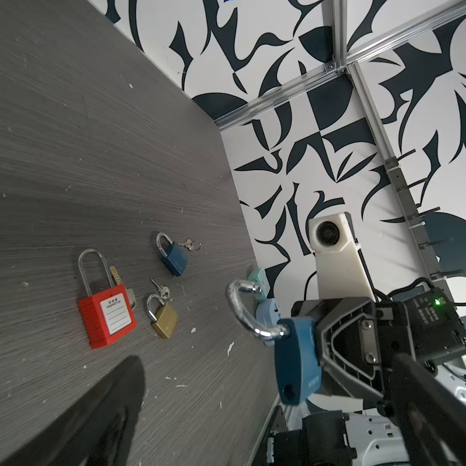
- If this photo were converted to a disparity image with closer points shown lighter, which would be lighter, the red padlock @ (108,317) or the small navy padlock @ (174,256)?
(A) the small navy padlock
(B) the red padlock
- (B) the red padlock
- If the gripper shifted slightly right, as seen from its camera, would its distance to the red padlock @ (108,317) become smaller or larger?
(A) larger
(B) smaller
- (A) larger
- If you covered the right half of this photo with your hand, would most of the red padlock @ (108,317) still be visible?
(A) yes
(B) no
- (A) yes
